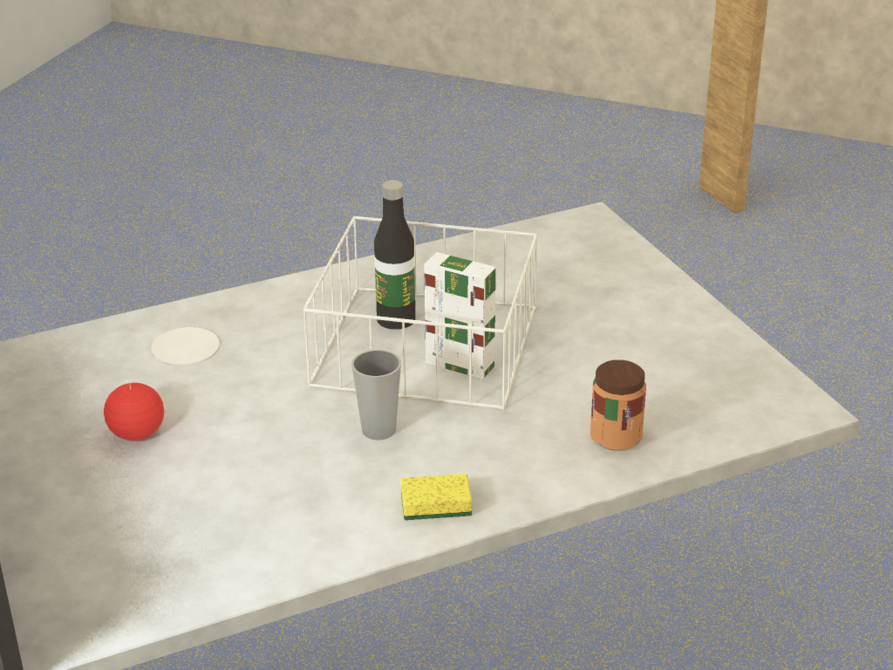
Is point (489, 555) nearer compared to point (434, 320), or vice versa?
point (434, 320)

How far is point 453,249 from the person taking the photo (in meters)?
2.547

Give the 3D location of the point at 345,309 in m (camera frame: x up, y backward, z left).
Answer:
(0.040, -2.380, 0.156)

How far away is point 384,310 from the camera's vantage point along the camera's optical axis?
2.327 meters

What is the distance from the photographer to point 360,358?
82.03 inches

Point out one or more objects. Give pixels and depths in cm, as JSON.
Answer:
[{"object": "cup", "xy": [377, 392], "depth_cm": 205.1}, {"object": "sponge", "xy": [436, 496], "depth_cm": 195.7}]

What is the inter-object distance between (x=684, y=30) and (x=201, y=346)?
3.007 m

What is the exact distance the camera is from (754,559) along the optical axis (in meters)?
3.193

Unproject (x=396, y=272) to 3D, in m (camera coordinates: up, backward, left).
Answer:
(0.093, -2.286, 0.075)

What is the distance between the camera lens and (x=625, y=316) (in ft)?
7.769

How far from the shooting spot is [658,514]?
3318 millimetres

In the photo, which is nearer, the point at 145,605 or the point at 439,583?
the point at 145,605

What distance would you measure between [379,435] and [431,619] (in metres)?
1.042

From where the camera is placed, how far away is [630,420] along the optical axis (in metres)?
2.049

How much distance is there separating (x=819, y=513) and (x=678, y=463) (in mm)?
1371

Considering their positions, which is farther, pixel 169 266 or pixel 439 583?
pixel 169 266

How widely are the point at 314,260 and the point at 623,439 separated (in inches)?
90.22

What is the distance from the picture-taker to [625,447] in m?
2.072
